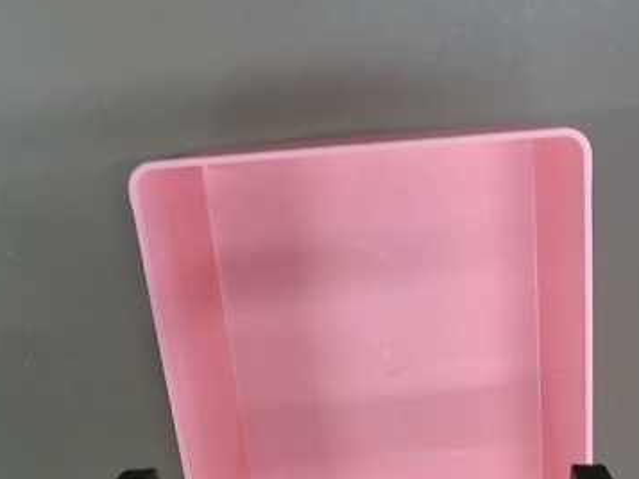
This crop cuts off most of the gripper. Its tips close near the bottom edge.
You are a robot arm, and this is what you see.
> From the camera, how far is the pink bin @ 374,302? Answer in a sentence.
It's 19.1 inches away.
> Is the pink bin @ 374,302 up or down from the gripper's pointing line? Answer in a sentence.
Go down.
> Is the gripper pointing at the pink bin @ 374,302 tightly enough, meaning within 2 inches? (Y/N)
Y.
